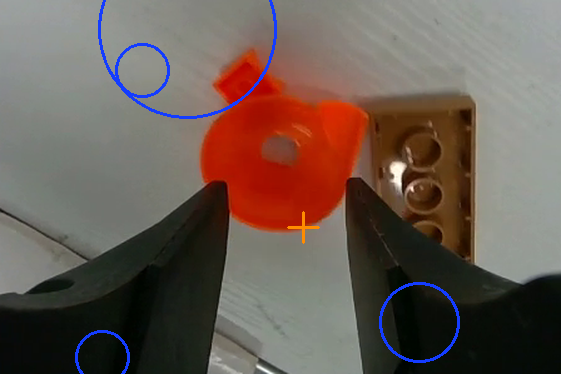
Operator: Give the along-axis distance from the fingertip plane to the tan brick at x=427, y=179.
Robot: 0.011 m
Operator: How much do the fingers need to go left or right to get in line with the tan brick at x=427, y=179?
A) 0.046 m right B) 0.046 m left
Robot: A) 0.046 m right
